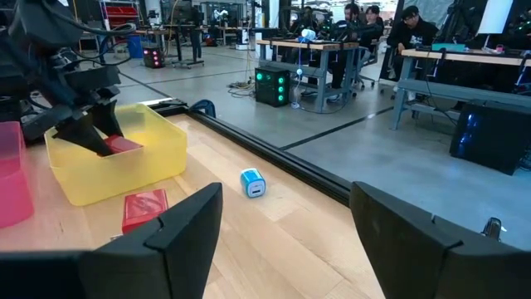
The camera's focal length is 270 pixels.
### Pushing the yellow tray at (x=153, y=162) leftward: does that bring it nearer the image centre?
No

### Someone sees this photo directly on a screen. Which half, left or right, should they look at to find the part of the yellow tray at (x=153, y=162)?
Left

